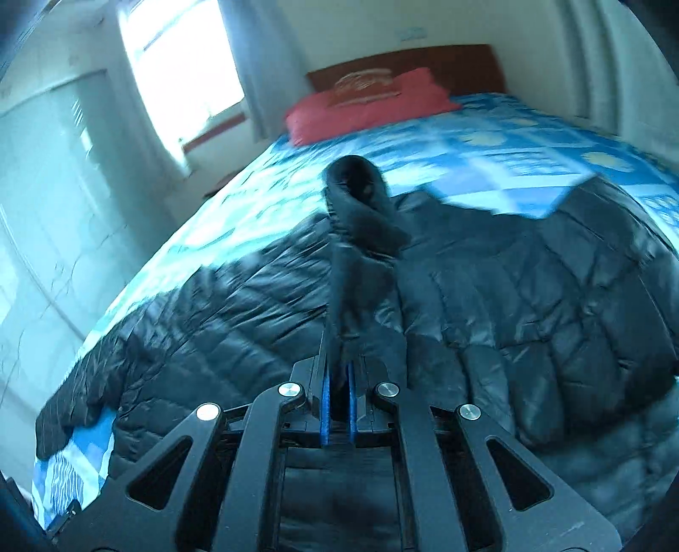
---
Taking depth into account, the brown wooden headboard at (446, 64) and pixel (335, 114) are 76.2 cm apart.
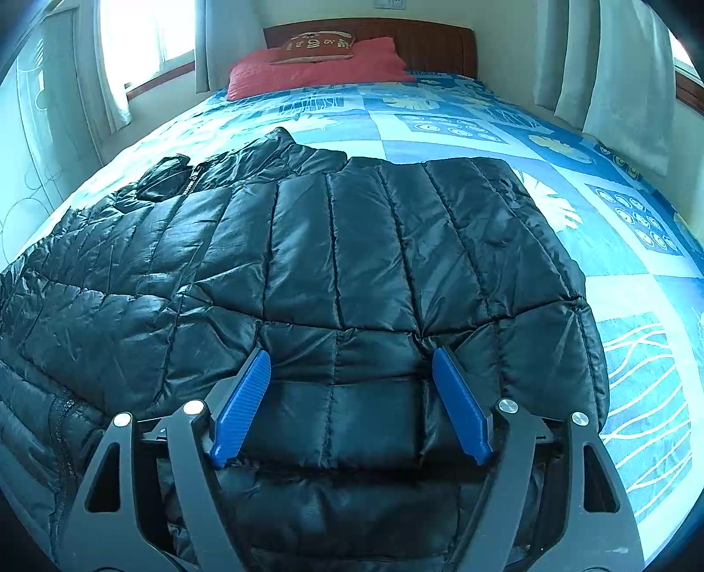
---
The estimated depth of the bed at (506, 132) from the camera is 38.3 cm.
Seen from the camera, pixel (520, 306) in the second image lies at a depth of 10.9 cm.
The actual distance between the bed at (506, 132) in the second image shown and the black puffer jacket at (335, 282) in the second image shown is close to 47.5 cm.
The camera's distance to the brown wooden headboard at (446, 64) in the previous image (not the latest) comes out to 101.3 cm.
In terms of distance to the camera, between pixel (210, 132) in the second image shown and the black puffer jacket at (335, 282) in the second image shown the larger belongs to pixel (210, 132) in the second image shown.
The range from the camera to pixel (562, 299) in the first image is 15.1 cm.
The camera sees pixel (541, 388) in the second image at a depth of 8.4 cm.
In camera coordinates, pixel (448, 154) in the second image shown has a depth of 28.2 cm.
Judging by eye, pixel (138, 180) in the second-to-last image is 167.9 cm from the camera.
